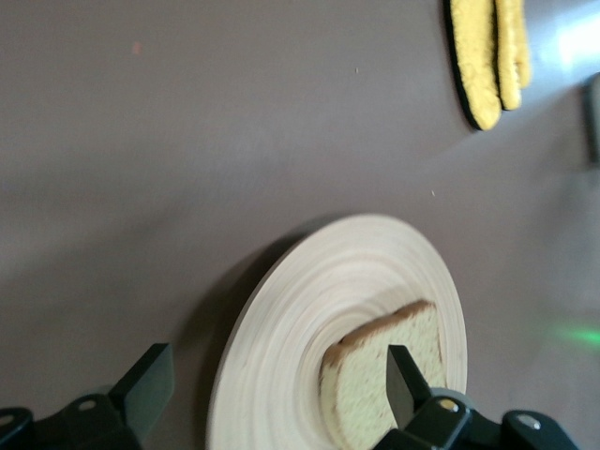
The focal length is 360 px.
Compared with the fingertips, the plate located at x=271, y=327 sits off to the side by 1.3 cm to the left.
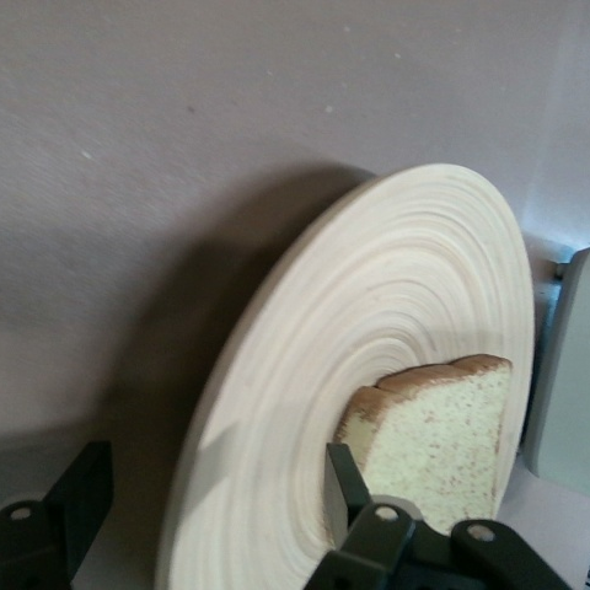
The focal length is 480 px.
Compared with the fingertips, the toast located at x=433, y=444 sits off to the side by 11.3 cm to the right.
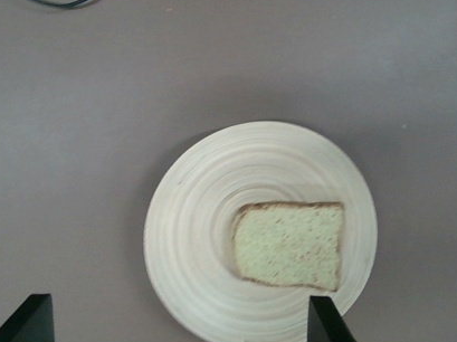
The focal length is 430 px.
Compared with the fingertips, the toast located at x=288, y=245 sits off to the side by 11.5 cm to the right.
